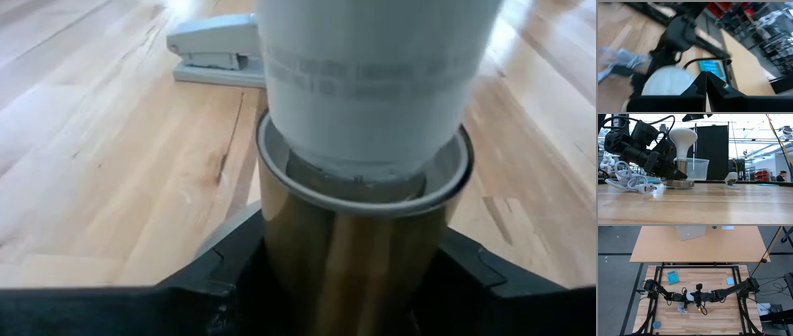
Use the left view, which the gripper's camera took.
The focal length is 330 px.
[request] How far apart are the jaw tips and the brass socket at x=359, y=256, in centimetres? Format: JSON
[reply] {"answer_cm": 5.0}
